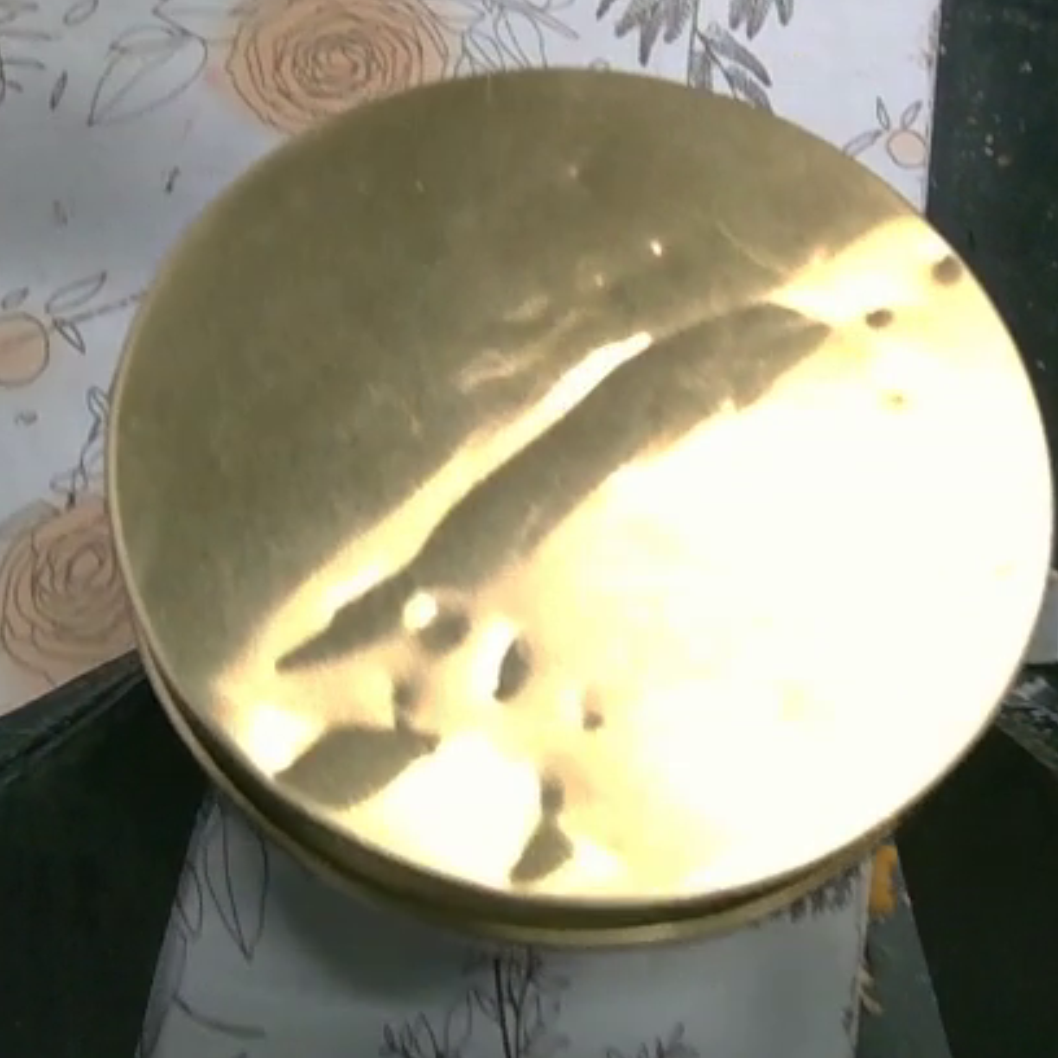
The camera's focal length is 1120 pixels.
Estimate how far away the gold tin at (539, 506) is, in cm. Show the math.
Actual span ≈ 7.8 cm
Edge pixels: (112, 506), (1048, 506)
Span in pixels = 1048 - 112 = 936 px
Depth = focal length × actual span / span in pixels = 1120 × 7.8 / 936 = 9.3 cm
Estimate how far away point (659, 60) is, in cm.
20.4
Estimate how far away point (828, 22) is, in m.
0.21
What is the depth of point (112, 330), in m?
0.17
